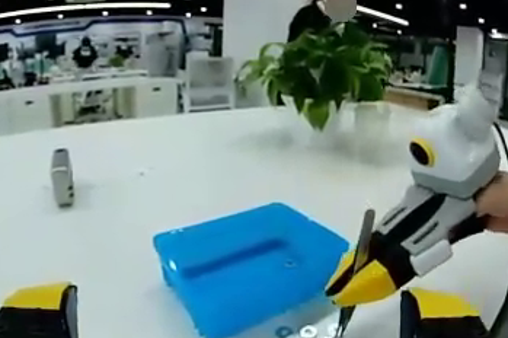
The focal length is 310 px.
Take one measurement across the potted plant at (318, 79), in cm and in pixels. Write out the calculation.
Actual size: about 21.0 cm
Edges: (297, 38), (337, 113)
Size in pixels = sqrt((337 - 297)^2 + (113 - 38)^2) = 85 px
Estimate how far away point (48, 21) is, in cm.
415.1
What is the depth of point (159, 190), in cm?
52.0
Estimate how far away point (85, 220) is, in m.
0.402
